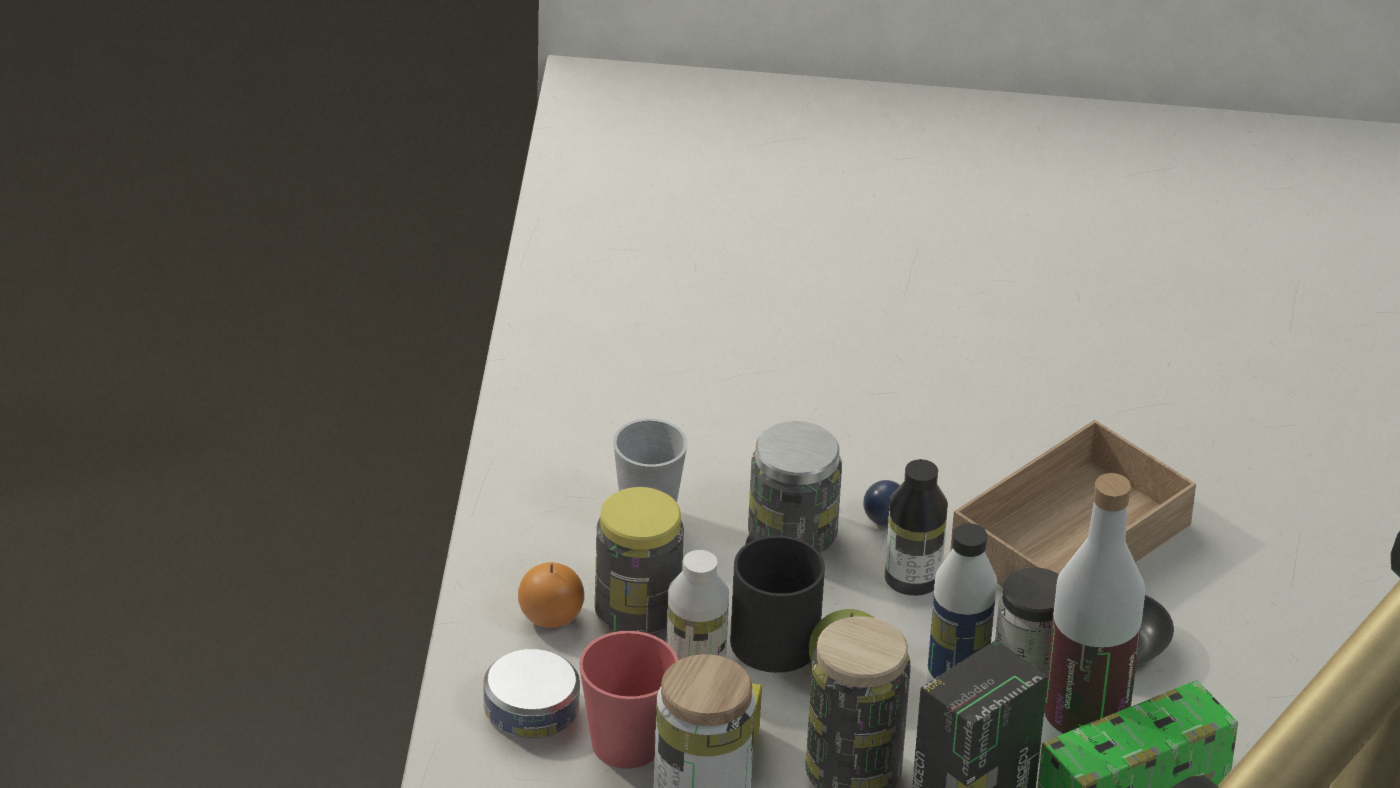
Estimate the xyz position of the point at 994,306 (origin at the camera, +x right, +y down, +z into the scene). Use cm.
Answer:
(28.9, -8.6, 469.6)

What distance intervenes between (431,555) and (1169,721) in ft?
4.922

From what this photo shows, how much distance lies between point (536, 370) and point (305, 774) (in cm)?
75.4

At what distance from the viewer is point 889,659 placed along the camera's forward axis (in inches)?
160.39

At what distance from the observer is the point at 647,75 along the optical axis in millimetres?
4975

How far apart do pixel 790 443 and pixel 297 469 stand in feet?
4.266

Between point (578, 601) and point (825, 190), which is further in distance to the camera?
point (825, 190)

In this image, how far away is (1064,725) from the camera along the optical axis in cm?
416.5

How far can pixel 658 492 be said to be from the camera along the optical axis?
4.280m

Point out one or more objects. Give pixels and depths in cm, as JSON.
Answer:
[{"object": "jar", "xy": [796, 484], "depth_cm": 433.8}]

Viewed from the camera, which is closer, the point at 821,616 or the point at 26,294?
the point at 821,616

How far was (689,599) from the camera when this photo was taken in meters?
4.215

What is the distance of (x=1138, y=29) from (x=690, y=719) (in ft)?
3.852

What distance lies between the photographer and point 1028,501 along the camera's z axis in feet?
14.653

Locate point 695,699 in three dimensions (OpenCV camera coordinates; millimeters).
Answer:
(-4, 259, 4053)

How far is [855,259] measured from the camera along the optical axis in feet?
15.573

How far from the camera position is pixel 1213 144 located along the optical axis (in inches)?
193.50

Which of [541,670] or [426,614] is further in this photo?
[426,614]
